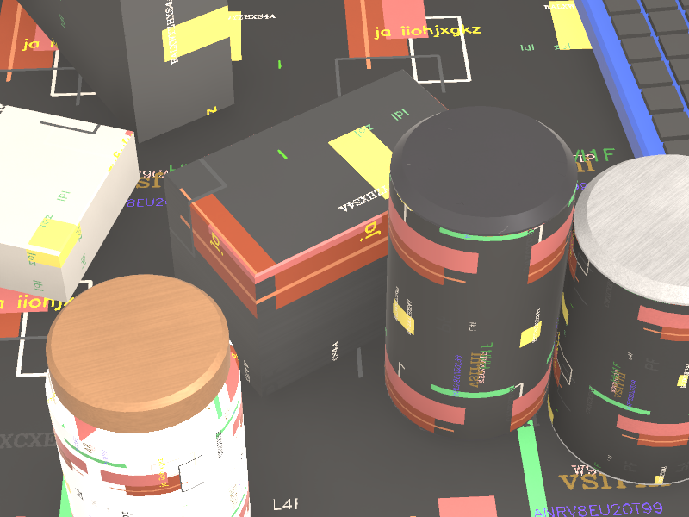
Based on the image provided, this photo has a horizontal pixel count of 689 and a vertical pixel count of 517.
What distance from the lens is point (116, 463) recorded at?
508 mm

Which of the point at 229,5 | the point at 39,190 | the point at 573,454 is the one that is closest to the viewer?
the point at 573,454

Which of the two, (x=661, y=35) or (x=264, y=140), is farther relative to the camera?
(x=661, y=35)

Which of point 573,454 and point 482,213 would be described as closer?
point 482,213

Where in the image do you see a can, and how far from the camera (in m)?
(475,269), 0.542 m

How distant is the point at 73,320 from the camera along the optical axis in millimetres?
517

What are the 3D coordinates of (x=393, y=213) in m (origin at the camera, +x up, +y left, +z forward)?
(0.016, -0.017, 0.556)

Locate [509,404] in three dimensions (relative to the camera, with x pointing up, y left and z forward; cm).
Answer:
(-5.6, -6.3, 60.0)

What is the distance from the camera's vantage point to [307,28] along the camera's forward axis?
80.0 cm

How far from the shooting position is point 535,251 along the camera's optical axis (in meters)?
0.542

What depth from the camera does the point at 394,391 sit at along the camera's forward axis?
617mm

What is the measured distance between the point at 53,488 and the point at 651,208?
0.249 metres

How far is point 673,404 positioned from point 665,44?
0.258 metres

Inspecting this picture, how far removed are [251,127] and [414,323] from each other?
0.669 ft

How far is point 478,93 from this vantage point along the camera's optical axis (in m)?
0.764

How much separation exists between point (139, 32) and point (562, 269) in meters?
0.236

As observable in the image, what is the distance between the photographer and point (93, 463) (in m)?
0.513

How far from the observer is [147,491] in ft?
1.702

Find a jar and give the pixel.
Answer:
[147,402]
